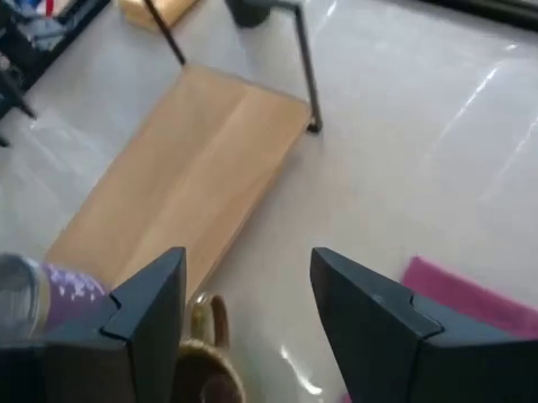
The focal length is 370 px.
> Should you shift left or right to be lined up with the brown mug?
Easy: left.
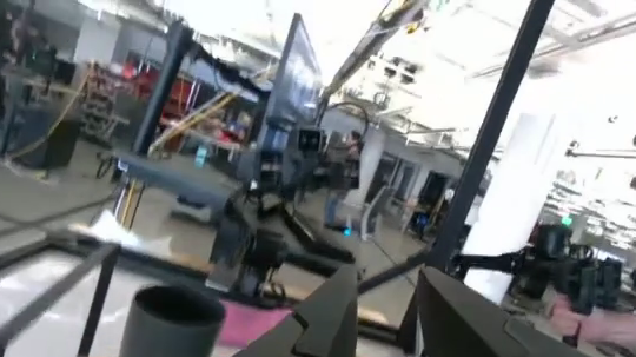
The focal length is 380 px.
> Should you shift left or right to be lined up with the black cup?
Easy: left.
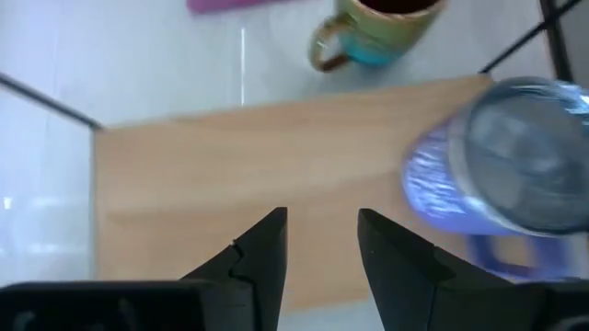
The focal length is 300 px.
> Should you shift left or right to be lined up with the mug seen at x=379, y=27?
Easy: right.
